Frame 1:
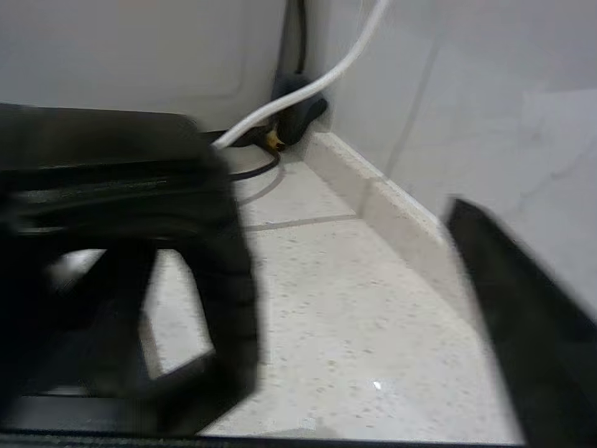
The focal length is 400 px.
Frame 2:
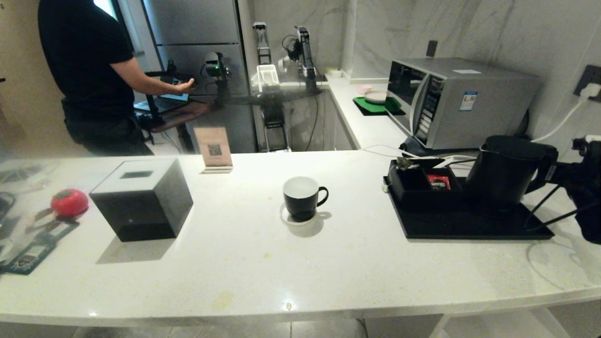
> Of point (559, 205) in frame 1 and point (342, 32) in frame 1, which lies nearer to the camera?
point (559, 205) in frame 1
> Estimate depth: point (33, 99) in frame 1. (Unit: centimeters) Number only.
32.3
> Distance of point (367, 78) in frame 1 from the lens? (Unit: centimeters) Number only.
37.8
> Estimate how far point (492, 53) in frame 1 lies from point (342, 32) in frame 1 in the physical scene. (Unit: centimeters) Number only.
14.9
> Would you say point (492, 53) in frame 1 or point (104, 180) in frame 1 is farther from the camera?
point (492, 53) in frame 1
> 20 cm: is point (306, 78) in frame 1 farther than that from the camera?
yes
